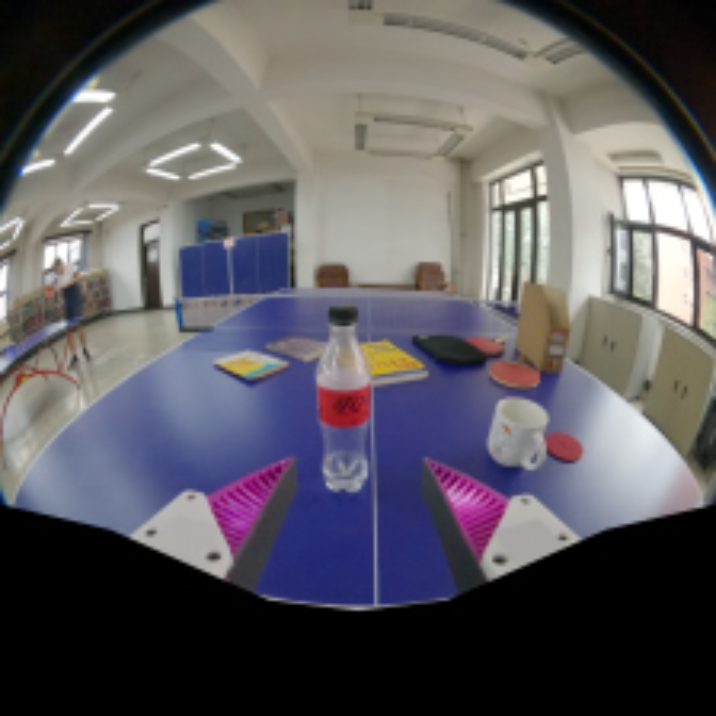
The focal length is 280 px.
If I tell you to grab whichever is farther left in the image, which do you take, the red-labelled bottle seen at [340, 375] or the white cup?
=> the red-labelled bottle
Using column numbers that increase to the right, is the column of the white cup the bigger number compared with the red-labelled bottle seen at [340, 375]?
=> yes
